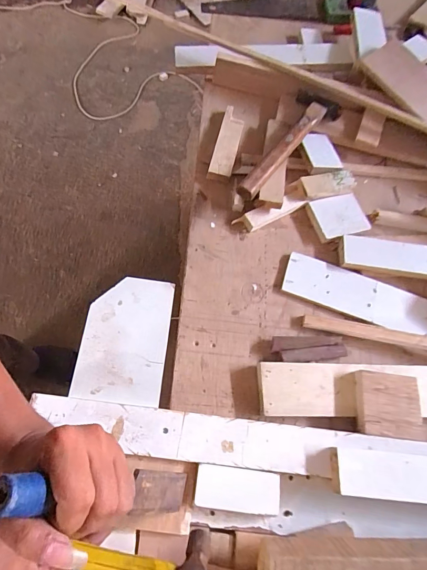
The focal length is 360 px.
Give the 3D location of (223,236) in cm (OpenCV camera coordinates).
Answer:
(1.4, -8.3, 59.7)

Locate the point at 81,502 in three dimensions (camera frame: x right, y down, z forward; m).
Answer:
(-0.087, 0.141, 0.231)

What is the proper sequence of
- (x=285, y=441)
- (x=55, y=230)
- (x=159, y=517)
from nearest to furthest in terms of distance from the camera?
(x=159, y=517) < (x=285, y=441) < (x=55, y=230)

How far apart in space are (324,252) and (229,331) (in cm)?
21.7

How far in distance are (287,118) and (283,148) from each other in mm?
130

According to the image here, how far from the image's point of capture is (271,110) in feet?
2.38

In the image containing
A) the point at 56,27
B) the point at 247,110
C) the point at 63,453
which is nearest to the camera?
the point at 63,453

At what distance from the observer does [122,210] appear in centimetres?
138.9

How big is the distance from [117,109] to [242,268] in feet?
4.29

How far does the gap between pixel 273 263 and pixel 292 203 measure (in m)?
0.12

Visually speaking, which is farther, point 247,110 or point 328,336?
point 247,110

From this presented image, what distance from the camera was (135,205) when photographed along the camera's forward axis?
4.635ft

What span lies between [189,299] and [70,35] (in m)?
1.70

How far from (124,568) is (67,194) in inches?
50.85

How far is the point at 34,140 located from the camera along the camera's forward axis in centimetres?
140.2

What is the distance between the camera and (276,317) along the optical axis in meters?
0.55

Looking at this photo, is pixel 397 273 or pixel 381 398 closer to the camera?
pixel 381 398

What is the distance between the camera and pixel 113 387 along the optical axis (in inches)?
18.75

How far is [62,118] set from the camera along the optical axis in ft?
4.83

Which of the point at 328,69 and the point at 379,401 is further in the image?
the point at 328,69

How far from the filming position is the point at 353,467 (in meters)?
0.43

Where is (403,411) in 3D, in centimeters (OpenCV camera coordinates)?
(24.7, 16.5, 49.3)

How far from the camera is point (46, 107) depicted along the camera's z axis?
1456 millimetres
